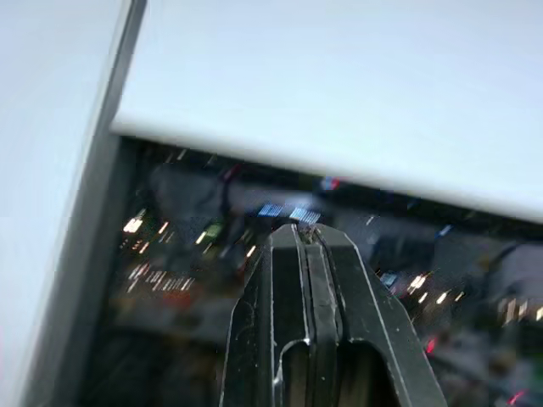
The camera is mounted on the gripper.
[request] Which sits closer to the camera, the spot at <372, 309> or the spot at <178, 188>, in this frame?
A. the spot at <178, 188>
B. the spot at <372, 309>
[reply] B.
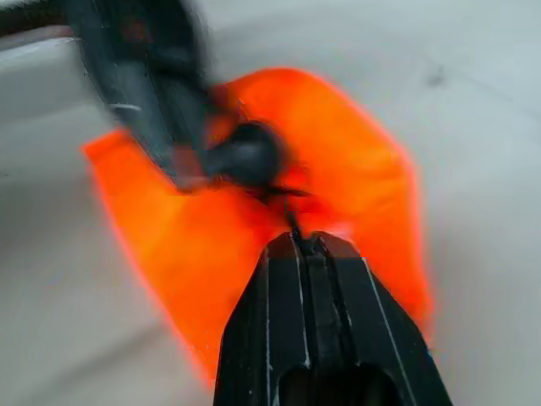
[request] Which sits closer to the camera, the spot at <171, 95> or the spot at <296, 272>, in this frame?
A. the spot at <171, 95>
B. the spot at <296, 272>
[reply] B.
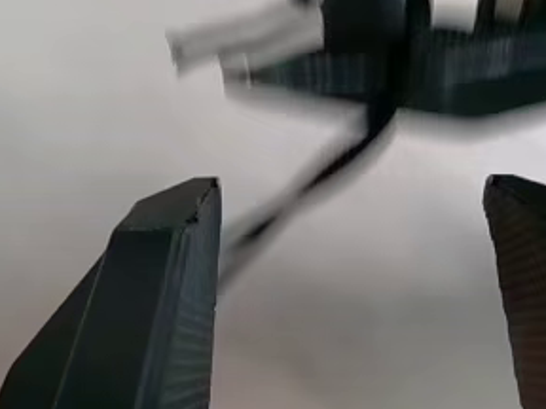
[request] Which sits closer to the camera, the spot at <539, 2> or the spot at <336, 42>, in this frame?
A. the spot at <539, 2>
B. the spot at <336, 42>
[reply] B.
